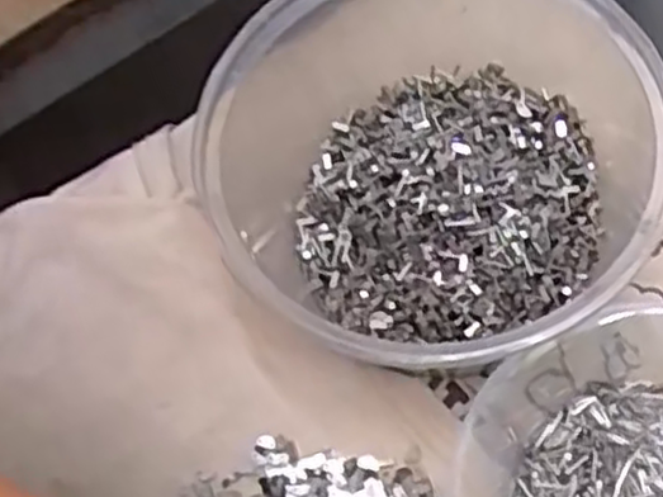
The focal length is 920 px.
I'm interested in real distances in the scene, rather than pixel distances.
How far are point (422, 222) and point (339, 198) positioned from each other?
3.6cm

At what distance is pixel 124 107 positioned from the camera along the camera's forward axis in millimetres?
471

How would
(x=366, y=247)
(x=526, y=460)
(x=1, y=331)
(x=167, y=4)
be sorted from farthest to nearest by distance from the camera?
(x=167, y=4), (x=1, y=331), (x=366, y=247), (x=526, y=460)

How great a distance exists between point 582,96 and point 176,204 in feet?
0.50

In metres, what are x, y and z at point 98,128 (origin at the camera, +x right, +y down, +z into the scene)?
(-0.112, -0.059, 0.479)

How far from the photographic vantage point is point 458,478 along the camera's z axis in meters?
0.30

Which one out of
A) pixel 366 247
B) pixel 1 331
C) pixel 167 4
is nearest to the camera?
pixel 366 247

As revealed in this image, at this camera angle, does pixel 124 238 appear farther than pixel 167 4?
No

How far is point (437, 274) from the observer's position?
30.3cm

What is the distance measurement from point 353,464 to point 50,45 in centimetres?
21.4

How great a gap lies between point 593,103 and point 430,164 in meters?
0.06

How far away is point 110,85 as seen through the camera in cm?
45.6

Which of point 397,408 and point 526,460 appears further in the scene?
point 397,408

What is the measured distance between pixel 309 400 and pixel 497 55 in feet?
0.46

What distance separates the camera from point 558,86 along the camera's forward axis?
1.055ft

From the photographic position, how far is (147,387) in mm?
333

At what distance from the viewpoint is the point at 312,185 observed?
0.34 metres

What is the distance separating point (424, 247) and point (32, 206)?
0.539 ft

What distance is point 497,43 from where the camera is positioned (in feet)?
1.08

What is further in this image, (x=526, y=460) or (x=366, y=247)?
(x=366, y=247)

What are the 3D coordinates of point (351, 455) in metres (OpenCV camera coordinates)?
(0.007, 0.069, 0.306)

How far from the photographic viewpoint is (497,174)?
0.996 feet

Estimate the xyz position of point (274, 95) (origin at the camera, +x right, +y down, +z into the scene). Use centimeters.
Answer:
(-1.8, -5.1, 31.7)
